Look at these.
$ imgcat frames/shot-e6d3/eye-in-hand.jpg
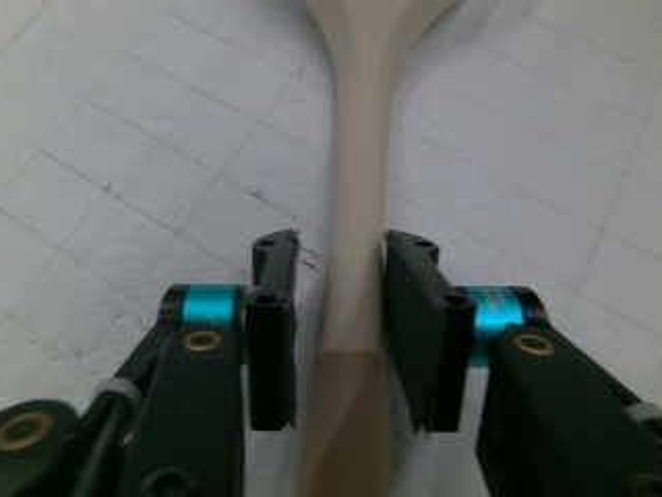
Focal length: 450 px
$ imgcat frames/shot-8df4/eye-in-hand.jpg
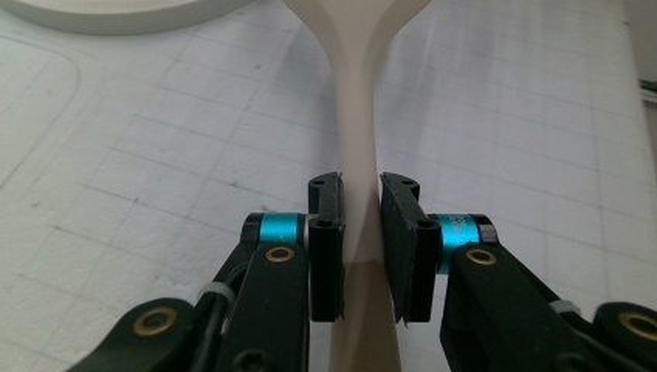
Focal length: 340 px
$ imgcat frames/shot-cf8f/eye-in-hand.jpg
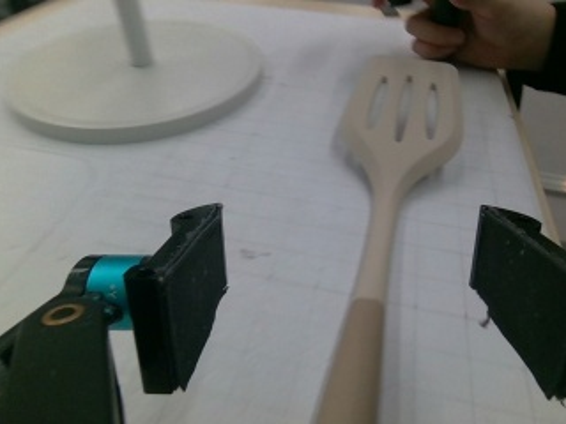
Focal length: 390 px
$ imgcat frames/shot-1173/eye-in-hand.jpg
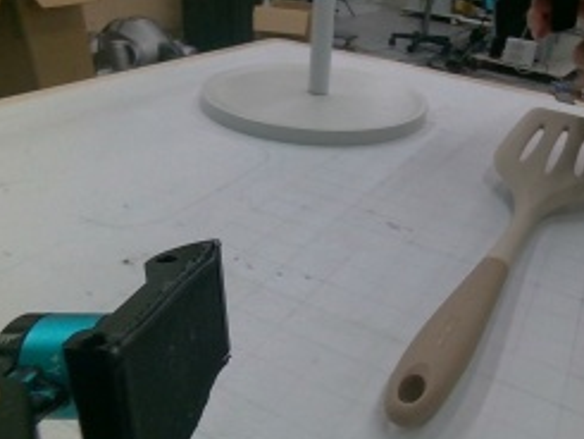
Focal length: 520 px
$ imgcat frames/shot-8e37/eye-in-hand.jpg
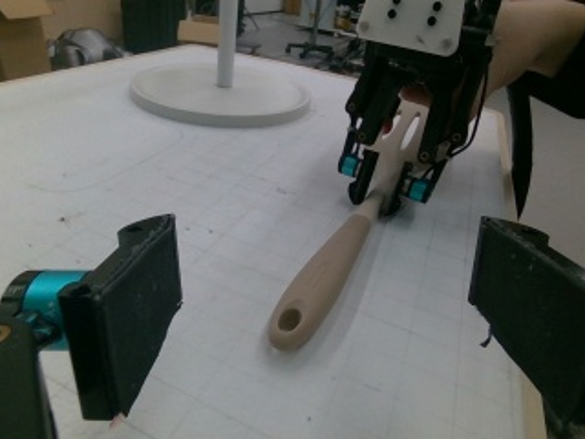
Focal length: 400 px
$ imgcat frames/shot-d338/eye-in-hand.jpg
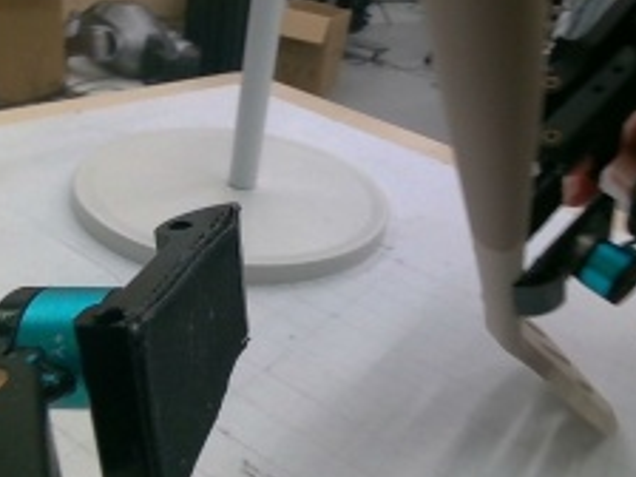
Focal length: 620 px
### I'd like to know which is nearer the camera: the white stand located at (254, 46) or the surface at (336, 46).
The white stand located at (254, 46), it seems.

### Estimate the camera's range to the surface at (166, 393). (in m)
I'd say 0.075 m.

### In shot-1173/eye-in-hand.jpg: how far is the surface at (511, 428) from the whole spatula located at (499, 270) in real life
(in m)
Looks like 0.088 m.

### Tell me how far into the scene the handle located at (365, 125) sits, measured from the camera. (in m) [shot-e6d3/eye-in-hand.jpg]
I'd say 0.109 m.

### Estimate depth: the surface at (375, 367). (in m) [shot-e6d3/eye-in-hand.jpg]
I'd say 0.089 m.

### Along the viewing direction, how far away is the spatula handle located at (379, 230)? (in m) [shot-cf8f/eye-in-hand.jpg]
0.213 m.

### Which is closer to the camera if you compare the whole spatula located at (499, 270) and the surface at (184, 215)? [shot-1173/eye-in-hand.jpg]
The whole spatula located at (499, 270).

